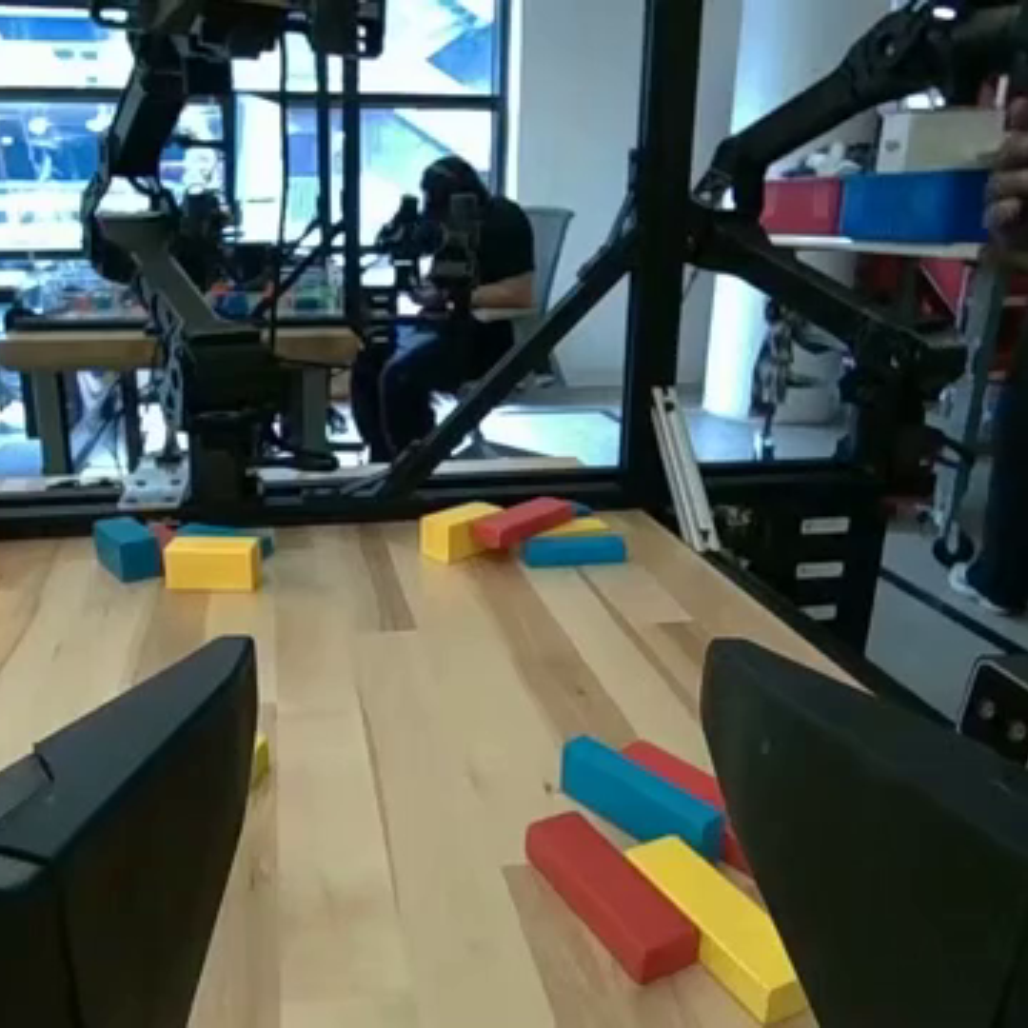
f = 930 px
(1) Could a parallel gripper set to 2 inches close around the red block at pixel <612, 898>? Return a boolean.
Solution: True
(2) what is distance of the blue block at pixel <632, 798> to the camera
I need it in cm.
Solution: The distance between the lens and the blue block at pixel <632, 798> is 37.7 centimetres.
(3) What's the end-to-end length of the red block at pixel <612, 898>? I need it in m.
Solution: Physically, the red block at pixel <612, 898> is about 0.072 metres in length.
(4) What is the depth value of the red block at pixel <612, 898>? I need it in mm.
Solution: The red block at pixel <612, 898> lies at roughly 325 millimetres from the camera.
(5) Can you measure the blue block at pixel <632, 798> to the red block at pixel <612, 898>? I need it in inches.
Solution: As the crow flies, the blue block at pixel <632, 798> to the red block at pixel <612, 898> is 2.4 inches.
